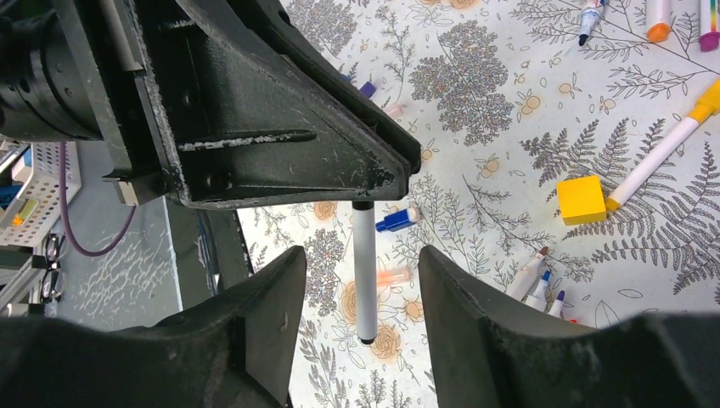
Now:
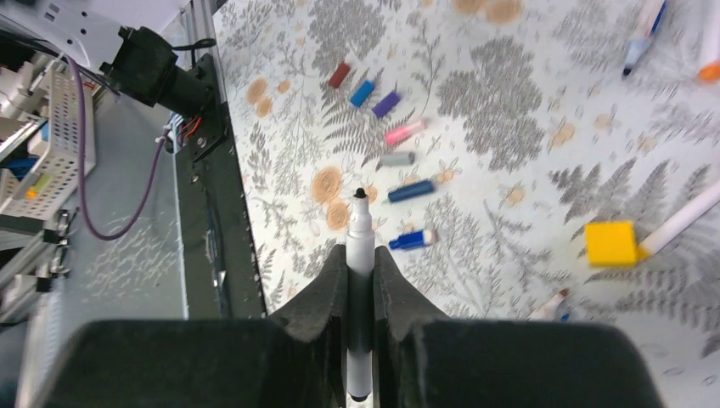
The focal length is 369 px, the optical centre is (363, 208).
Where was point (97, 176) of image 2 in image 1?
[83, 197]
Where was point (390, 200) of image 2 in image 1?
hidden
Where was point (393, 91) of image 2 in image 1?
[368, 82]
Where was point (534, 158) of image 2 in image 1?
[505, 130]
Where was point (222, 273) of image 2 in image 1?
[216, 275]
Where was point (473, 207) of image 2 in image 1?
[452, 183]
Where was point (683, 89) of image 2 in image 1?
[634, 52]
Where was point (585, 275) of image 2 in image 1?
[561, 233]
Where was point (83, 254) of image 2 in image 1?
[75, 276]
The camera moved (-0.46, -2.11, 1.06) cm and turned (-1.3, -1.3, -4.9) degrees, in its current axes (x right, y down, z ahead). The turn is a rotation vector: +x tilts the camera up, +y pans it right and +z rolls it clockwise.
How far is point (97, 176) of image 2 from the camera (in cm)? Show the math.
Same point in image 1: (83, 197)
Lens distortion: small
With the camera's turn undone = (83, 197) rotated by (1.3, 1.3, 4.9) degrees = (98, 166)
Shift in y = 166 - 176 = -10 px
Pixels from centre = 166 - 208 = -42 px
Depth = (focal length × move down - pixels from centre × move ahead) / shift = (369 × (-2.11) - (-42) × 1.06) / (-10) = (-778.59 - (-44.52)) / (-10) = -734.07 / (-10) = 73.4 cm
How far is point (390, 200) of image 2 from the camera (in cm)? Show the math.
Same point in image 1: hidden, so can't triangulate
Estimated depth ≈ 33.7 cm
